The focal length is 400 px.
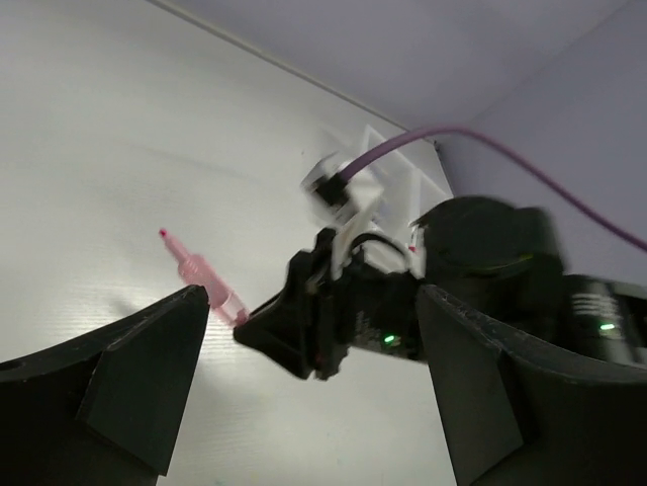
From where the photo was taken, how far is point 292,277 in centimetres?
26.6

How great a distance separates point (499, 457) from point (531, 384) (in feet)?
0.078

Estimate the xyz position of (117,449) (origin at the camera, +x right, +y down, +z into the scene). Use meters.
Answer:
(-0.047, 0.045, 0.087)

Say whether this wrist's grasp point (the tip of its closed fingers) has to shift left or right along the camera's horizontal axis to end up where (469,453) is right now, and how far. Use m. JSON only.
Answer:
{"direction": "right", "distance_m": 0.042}

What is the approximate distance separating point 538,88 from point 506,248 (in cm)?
84.6

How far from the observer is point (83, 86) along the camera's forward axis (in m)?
0.430

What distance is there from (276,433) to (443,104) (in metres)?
0.805

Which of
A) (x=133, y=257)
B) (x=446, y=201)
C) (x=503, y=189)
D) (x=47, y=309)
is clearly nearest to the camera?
(x=446, y=201)

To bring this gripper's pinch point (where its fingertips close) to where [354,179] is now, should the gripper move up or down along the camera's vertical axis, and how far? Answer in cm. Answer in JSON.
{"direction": "up", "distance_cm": 6.0}

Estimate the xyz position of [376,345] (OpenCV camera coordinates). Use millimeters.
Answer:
(34, 65, 265)

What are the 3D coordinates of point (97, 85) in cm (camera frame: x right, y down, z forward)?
(-25.8, -18.4, 44.1)

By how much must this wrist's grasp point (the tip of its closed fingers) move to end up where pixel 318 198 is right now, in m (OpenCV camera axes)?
(0.001, -0.048, 0.101)

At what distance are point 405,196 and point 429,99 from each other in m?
0.386

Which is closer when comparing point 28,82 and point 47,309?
point 47,309

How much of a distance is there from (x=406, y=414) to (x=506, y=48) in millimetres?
740

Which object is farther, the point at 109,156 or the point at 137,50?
the point at 137,50

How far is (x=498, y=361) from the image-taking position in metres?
0.081

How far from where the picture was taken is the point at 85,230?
1.185 ft

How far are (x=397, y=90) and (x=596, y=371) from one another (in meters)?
0.873

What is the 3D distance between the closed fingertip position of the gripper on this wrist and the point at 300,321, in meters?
0.130

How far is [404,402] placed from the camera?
51.9 cm

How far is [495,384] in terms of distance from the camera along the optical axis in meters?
0.083

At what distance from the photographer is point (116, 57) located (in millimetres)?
477

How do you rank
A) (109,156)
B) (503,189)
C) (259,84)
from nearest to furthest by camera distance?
(109,156) < (259,84) < (503,189)

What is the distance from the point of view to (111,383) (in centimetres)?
8.5

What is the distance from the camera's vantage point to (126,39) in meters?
0.501

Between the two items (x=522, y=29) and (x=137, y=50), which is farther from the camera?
(x=522, y=29)
